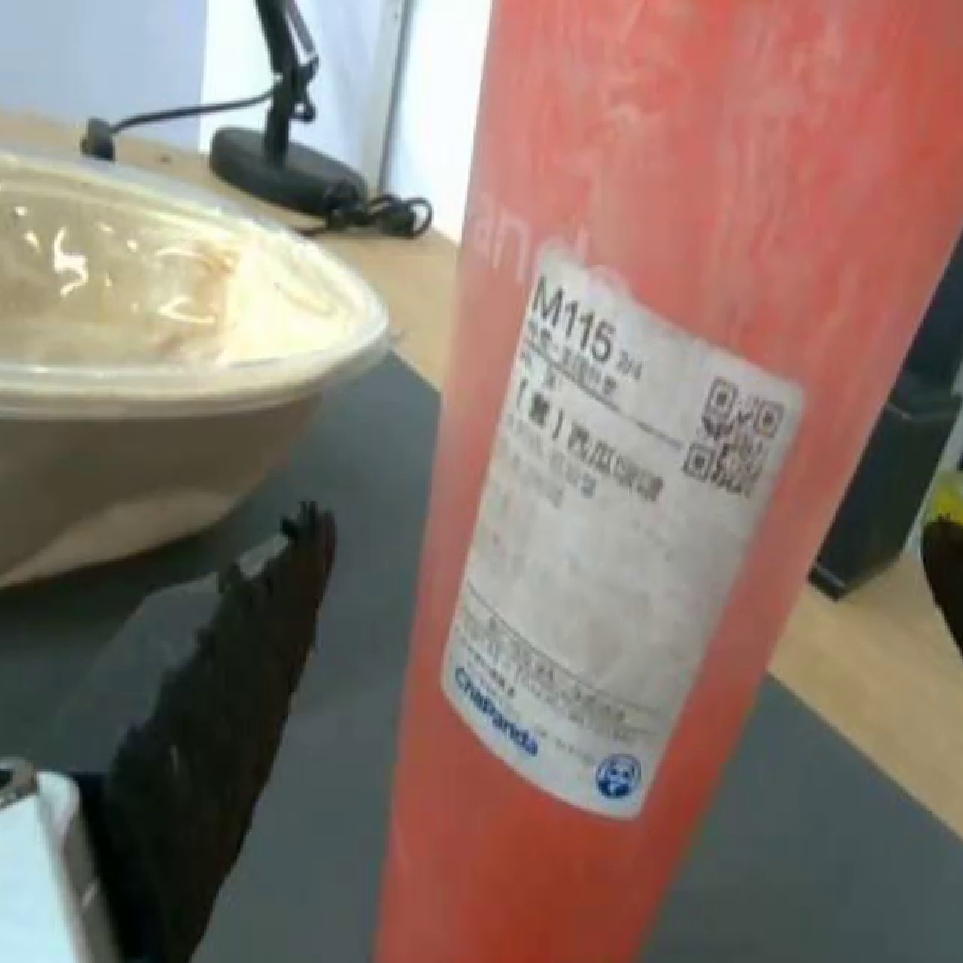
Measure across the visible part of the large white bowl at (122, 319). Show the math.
True span ≈ 13.3 cm
Edges: (122, 169), (122, 555)
Apparent span = 555 - 169 = 386 px
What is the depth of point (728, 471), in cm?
9.8
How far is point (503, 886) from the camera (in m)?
0.131
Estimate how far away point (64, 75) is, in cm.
93.6
